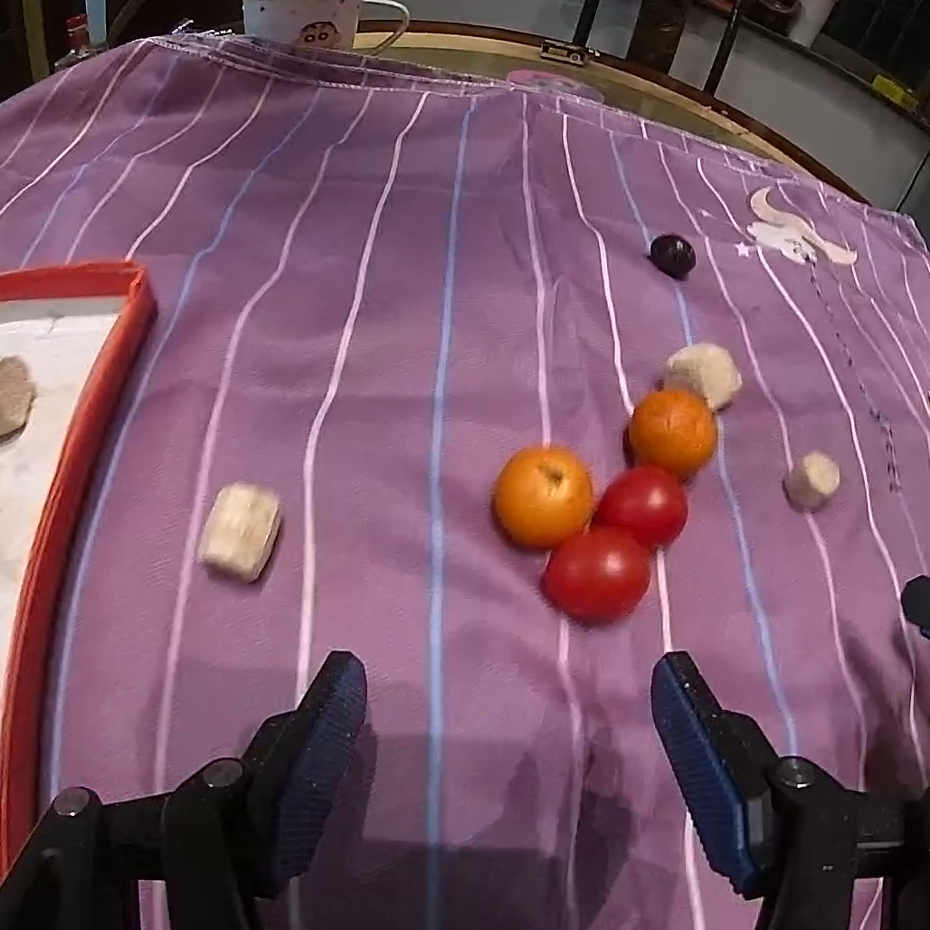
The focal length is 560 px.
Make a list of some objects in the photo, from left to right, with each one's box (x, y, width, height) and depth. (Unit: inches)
1. beige cut root piece: [199, 483, 82, 101]; 6.2 in
2. orange fruit: [492, 446, 103, 104]; 7.0 in
3. red tomato: [541, 527, 110, 96]; 6.8 in
4. red tomato: [594, 465, 94, 85]; 7.3 in
5. orange fruit: [628, 389, 90, 91]; 8.0 in
6. dark purple grape: [649, 233, 48, 47]; 11.2 in
7. beige cut root piece: [663, 343, 80, 68]; 9.1 in
8. beige cut root piece: [783, 451, 57, 61]; 8.8 in

